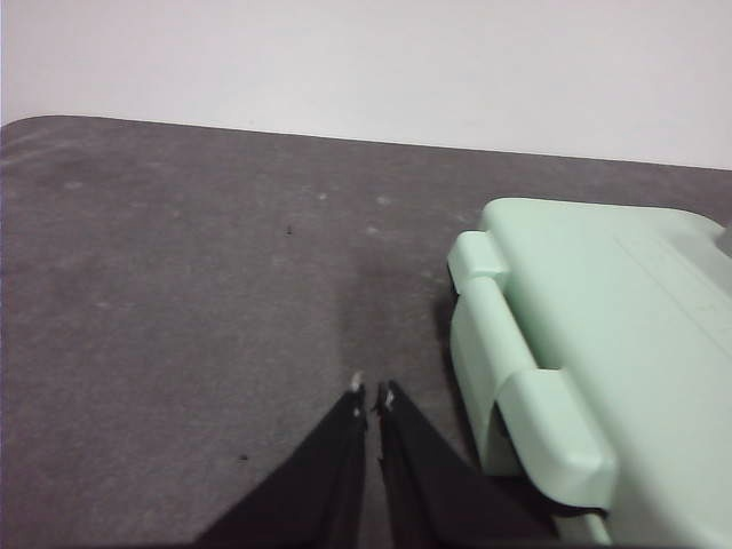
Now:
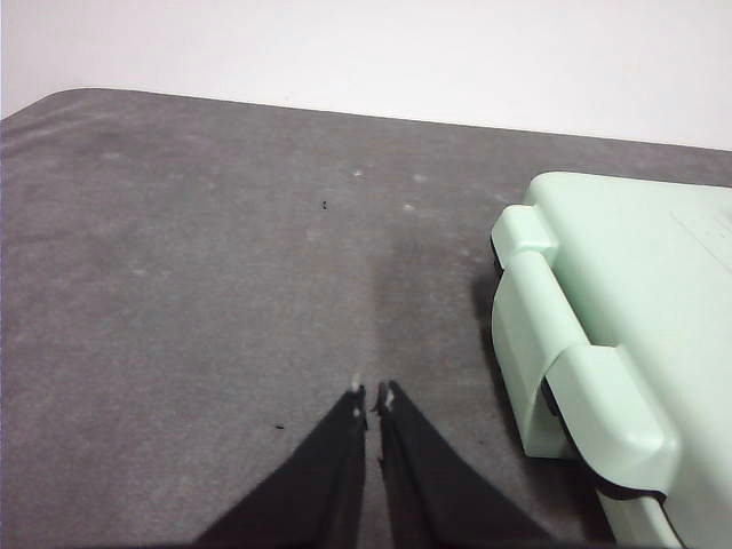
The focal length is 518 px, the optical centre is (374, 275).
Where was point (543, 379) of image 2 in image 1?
[494, 402]
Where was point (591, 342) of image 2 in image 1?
[538, 365]
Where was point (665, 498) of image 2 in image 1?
[606, 514]
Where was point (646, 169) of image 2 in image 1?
[600, 187]
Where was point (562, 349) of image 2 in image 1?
[509, 375]
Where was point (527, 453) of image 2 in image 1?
[484, 471]
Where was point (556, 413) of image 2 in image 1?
[505, 435]
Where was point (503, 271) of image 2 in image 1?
[458, 296]
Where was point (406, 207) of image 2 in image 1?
[370, 230]
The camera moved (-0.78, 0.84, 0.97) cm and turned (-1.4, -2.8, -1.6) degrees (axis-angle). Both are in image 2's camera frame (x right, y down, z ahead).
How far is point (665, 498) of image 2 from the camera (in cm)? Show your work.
Match in image 1: (606, 514)
Lens distortion: small
With the camera's turn undone = (606, 514) rotated by (1.4, 2.8, 1.6) degrees = (628, 511)
Disparity in x = 628 − 665 = -37 px
Pixels from centre = 628 − 374 = 254 px
Depth = (focal length × move right − pixels from centre × move ahead) ÷ disparity = (518 × (-0.78) − 254 × 0.97) ÷ (-37) = (-404.04 − 246.38) ÷ (-37) = -650.42 ÷ (-37) = 17.6 cm
